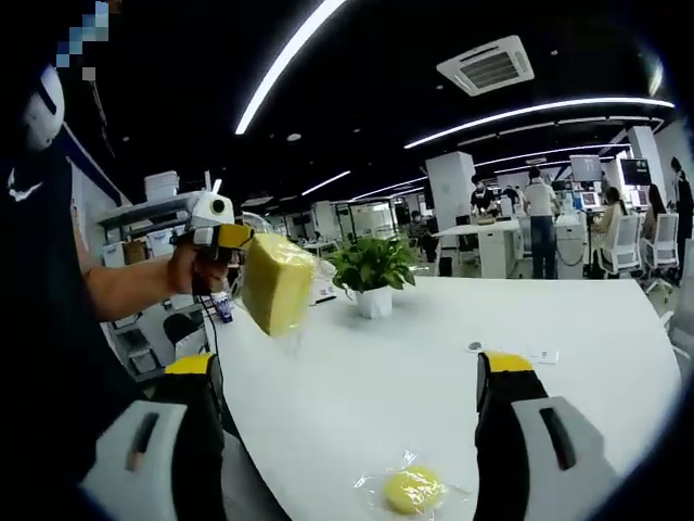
I want to know how far the potted plant seen at (372,272) is from the white counter seen at (435,359).
Answer: Roughly 14.9 inches
Which object lies further away from the lens, the white counter seen at (435,359) or the spot at (197,398)?
Answer: The white counter seen at (435,359)
Give me the depth of the yellow silicone block seen at (279,281).
Answer: Roughly 7.2 inches
Which is closer: the potted plant seen at (372,272), the spot at (479,161)?
Answer: The potted plant seen at (372,272)
Find the distance between the spot at (346,317) and the camera.
Answer: Roughly 38.0 inches
Of the two, the spot at (257,345) and the spot at (441,373), which one is farther back?
Answer: The spot at (257,345)
